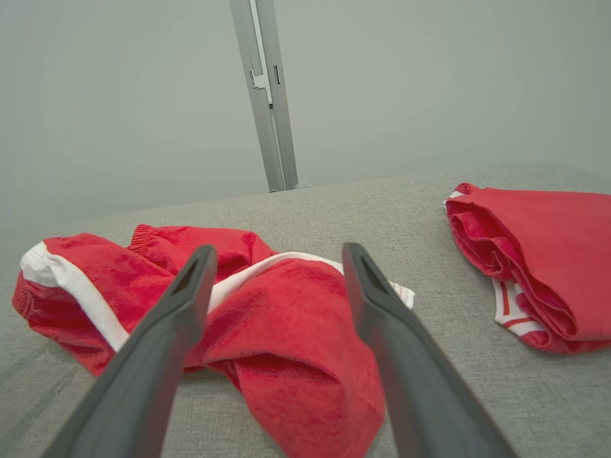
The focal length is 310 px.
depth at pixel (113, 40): 0.58 metres
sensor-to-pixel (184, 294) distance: 0.08 metres
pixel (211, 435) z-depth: 0.18 metres
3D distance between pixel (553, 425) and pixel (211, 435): 0.18 metres
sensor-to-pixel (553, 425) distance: 0.17 metres
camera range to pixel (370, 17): 0.59 metres
